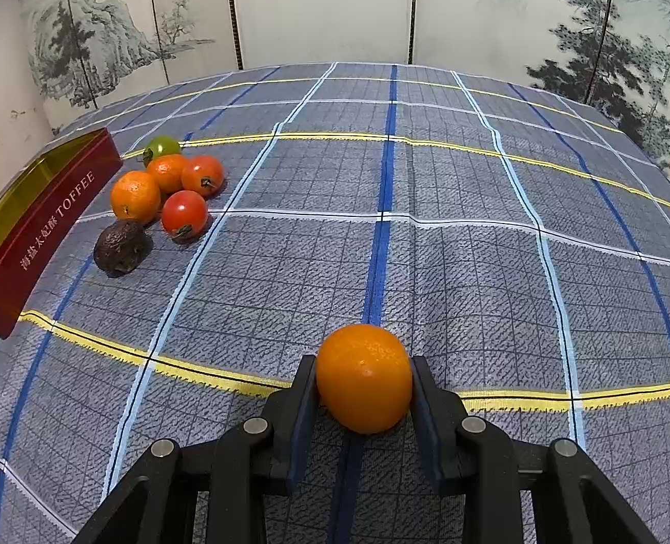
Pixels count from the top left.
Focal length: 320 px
Query: I want to know how far pixel (547, 222) is from the orange located at (365, 377).
Result: Around 174 millimeters.
Query: Taking the orange located at (365, 377) as the reference, how far behind it is pixel (156, 190) in depth?
Result: Around 99 millimeters.
Query: How far back from the lens is pixel (414, 260)?
Result: Around 162 millimeters.
